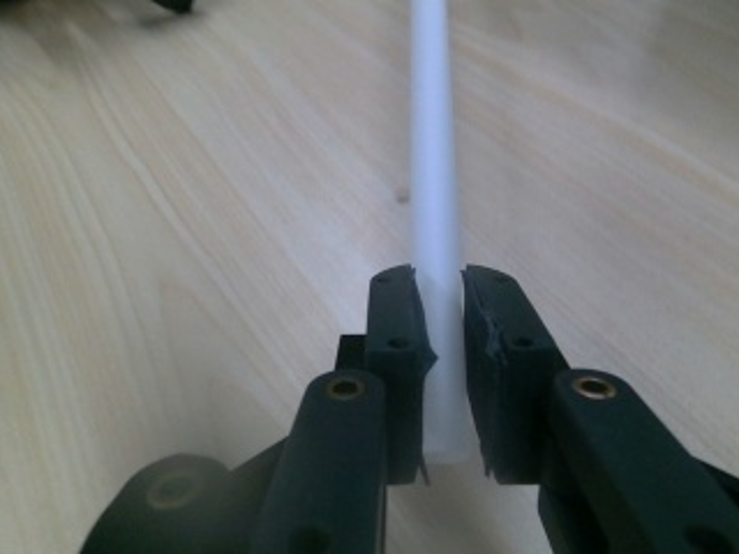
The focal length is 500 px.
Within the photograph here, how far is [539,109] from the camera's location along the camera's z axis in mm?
183

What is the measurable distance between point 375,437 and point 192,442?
9.5 centimetres

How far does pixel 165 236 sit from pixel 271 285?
0.05 metres

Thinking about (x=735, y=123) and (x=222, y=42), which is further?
(x=222, y=42)

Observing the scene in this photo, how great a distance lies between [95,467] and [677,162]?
198 millimetres

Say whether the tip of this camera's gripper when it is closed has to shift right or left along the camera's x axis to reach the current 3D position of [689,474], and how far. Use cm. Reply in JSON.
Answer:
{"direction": "right", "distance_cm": 2.0}

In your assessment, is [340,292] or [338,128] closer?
[340,292]

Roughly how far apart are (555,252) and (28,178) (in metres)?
0.21

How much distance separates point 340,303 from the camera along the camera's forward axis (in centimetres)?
15.3

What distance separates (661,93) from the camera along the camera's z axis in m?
0.18

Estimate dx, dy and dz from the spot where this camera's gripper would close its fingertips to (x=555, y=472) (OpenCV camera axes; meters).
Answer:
(0.012, 0.022, -0.041)

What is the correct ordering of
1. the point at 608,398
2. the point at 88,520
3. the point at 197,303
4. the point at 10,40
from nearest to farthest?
the point at 608,398 < the point at 88,520 < the point at 197,303 < the point at 10,40

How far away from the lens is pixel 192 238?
0.579 ft

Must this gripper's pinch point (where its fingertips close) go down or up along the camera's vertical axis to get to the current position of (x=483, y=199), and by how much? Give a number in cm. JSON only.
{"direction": "up", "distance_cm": 3.2}

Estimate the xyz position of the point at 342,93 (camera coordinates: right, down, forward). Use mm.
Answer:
(-11, -75, 206)

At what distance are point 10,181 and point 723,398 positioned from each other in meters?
0.26

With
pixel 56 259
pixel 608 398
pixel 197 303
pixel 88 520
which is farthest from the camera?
pixel 56 259

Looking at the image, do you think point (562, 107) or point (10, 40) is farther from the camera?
point (10, 40)

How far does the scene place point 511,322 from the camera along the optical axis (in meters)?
0.08

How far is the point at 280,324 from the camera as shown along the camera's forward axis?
152 millimetres

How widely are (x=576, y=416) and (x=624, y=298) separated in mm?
90

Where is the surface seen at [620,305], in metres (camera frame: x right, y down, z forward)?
(0.071, 0.008, 0.138)

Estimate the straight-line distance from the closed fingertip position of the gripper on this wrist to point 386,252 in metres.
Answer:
0.05

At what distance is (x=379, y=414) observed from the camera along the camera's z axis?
0.211 ft

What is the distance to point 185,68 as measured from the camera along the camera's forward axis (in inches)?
9.22

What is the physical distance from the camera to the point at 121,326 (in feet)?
0.53

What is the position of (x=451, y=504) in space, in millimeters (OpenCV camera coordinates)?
(20, 54, 118)
